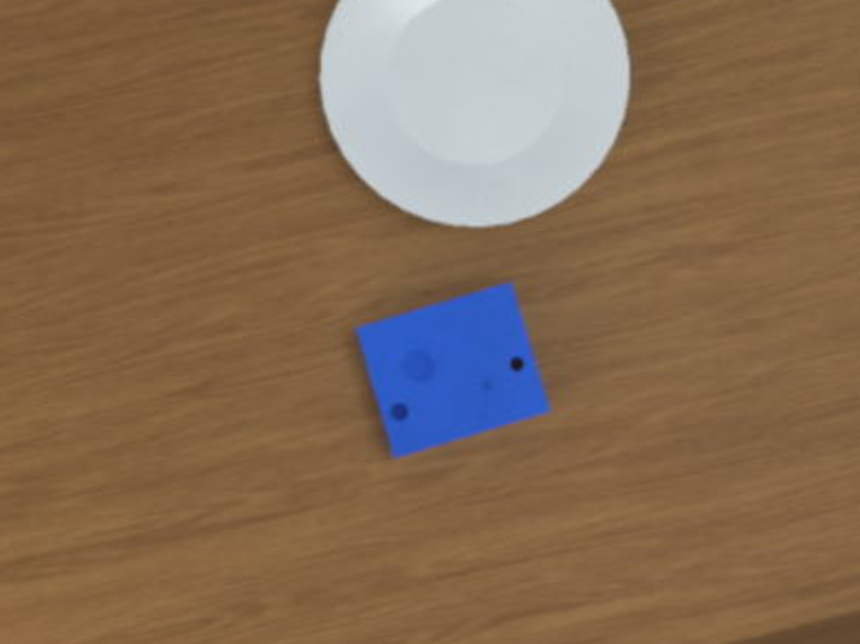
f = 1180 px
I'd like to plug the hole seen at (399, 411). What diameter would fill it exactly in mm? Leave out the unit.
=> 15
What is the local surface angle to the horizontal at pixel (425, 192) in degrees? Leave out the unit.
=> 16
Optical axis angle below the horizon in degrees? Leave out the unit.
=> 86
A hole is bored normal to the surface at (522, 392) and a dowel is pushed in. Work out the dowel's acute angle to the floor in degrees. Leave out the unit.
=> 90
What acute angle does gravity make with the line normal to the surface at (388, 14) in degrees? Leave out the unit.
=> 17
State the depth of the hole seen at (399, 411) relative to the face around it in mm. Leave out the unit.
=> 17
